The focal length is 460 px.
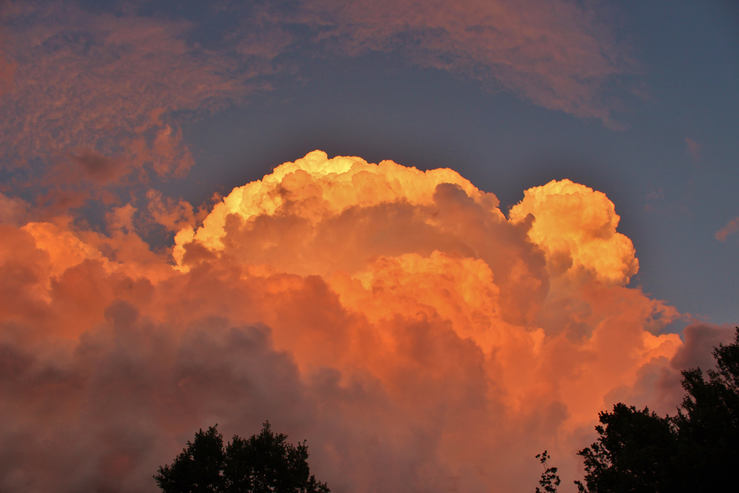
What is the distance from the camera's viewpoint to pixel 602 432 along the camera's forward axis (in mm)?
57719

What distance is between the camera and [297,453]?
57719 mm

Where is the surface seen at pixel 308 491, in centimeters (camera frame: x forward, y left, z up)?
(5522, 740, -2953)

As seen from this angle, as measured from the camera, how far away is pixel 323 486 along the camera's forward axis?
56.4m

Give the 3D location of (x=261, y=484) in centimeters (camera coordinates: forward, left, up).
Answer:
(5541, 1306, -2875)

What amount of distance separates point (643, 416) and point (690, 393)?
554 centimetres

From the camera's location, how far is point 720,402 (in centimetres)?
4697

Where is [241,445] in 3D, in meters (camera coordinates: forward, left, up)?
(58.12, 16.25, -25.29)

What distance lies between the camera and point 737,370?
48.1 metres

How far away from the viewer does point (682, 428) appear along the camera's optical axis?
4638 cm

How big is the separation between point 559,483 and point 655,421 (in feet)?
58.9

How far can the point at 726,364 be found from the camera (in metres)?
49.0

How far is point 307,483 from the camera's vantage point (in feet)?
183

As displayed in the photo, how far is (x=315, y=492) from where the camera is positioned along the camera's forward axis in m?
55.3
